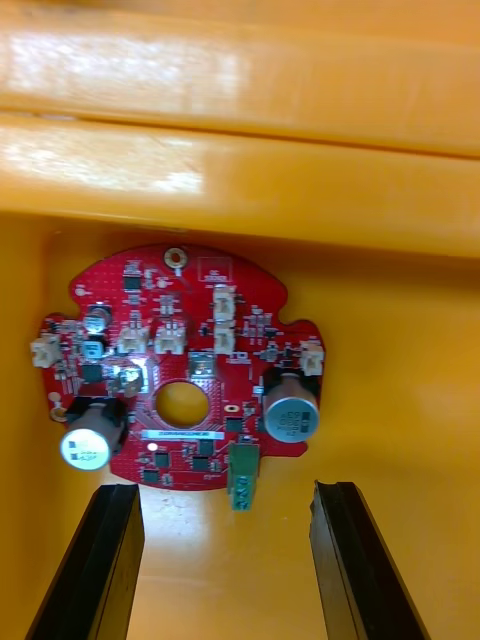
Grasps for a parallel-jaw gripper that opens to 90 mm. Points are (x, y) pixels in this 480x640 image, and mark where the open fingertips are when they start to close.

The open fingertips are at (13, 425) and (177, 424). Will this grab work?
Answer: No

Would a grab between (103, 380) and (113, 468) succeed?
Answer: Yes

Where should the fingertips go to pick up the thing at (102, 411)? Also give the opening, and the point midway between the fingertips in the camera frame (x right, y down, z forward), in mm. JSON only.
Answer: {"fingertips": [[30, 367], [152, 476]], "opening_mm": 55, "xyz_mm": [-45, 38, 130]}

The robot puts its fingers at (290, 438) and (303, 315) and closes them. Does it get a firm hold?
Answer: Yes

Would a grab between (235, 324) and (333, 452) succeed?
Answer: Yes

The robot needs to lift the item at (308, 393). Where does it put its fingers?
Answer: [[203, 394], [377, 391]]

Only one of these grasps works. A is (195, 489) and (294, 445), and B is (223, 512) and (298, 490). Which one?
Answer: A

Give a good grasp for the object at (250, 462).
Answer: [[197, 467], [288, 471]]

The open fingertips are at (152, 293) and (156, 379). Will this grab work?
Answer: Yes

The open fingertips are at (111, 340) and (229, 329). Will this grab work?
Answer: No

